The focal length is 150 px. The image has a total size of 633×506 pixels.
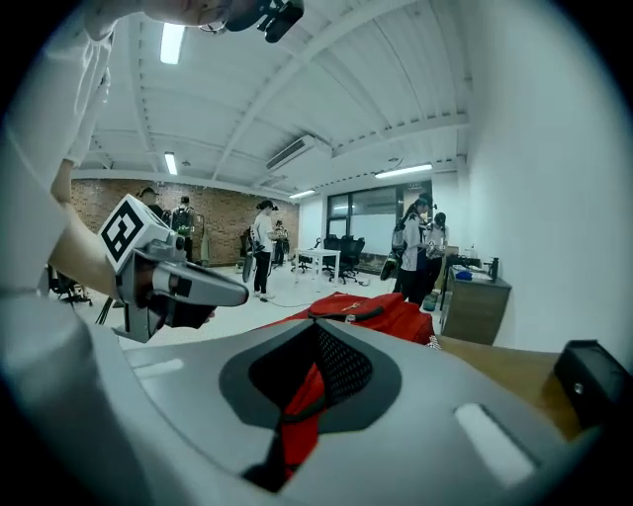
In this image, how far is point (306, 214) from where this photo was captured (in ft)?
17.803

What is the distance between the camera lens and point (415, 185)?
3.306m

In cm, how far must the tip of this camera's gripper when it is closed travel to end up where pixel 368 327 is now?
19.6

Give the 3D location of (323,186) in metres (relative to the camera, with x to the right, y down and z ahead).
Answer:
(0.203, -2.057, 4.778)

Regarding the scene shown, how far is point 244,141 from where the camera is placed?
8.270 ft

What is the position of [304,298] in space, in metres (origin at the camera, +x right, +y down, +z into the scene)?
(-0.229, 0.858, 2.408)

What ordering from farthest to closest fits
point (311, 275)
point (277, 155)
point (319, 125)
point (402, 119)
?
point (311, 275) → point (277, 155) → point (319, 125) → point (402, 119)

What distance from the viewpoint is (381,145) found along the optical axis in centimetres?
252.3

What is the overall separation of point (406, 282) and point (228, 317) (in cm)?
226.0

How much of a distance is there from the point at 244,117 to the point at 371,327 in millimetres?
2815

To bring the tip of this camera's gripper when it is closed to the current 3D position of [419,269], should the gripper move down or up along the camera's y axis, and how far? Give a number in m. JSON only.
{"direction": "down", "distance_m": 0.206}

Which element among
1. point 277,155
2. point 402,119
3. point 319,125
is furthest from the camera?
point 277,155

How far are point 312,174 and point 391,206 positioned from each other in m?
2.441

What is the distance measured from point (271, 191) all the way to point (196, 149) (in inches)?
111.22

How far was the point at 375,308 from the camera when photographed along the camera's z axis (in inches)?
10.81

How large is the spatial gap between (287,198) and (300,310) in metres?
4.468

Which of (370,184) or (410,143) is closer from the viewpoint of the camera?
(410,143)

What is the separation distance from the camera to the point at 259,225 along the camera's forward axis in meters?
2.136

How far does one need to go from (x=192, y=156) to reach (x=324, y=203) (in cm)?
411.7

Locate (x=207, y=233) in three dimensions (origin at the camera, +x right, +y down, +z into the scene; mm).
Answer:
(-3234, -408, 3777)

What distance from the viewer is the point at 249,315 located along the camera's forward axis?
1.773 meters

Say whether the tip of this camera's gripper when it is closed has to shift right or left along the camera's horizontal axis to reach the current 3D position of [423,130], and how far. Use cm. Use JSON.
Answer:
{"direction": "right", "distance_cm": 162.2}

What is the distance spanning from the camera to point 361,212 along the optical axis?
4506mm

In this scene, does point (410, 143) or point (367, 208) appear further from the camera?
point (367, 208)

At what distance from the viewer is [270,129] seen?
7.322ft

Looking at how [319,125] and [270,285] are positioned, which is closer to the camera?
[319,125]

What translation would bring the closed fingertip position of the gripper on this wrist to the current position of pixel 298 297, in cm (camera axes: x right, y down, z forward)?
(-32.4, 79.6, 232.2)
